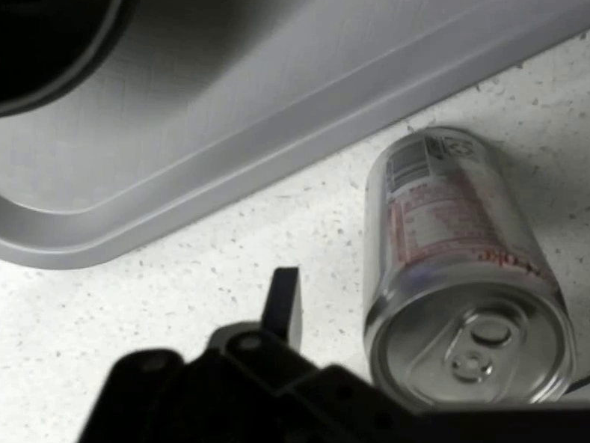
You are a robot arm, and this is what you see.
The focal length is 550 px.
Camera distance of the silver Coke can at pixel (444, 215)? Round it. 15 centimetres from the camera.
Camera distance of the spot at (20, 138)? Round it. 24 centimetres from the camera.
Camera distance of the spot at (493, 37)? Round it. 18 centimetres from the camera.
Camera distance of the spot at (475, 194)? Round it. 16 centimetres from the camera.
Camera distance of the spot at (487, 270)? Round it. 13 centimetres from the camera.
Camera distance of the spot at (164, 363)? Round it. 11 centimetres from the camera.
